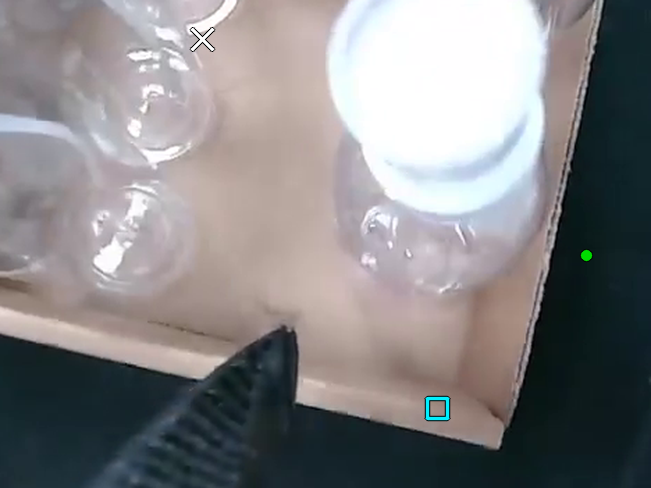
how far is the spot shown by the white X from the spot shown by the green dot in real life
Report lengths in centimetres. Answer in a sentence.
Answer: I'd say 14.2 centimeters.
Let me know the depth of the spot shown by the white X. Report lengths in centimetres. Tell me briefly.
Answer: 21.2 centimeters.
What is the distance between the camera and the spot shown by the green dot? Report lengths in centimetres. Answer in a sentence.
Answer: I'd estimate 19.7 centimeters.
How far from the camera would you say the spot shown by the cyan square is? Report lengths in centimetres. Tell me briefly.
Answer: Approximately 14.8 centimeters.
